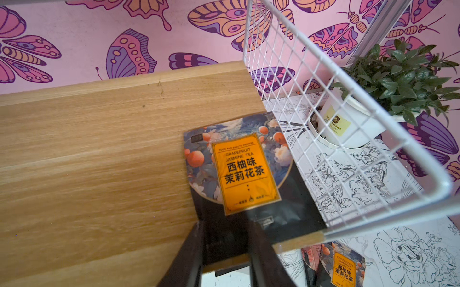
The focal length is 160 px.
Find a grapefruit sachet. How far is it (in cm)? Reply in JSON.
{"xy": [244, 171], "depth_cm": 11.1}
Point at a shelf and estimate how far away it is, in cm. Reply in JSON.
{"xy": [99, 149], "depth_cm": 13.4}
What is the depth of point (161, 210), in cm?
10.5
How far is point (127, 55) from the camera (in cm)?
37.9
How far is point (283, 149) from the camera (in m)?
0.119
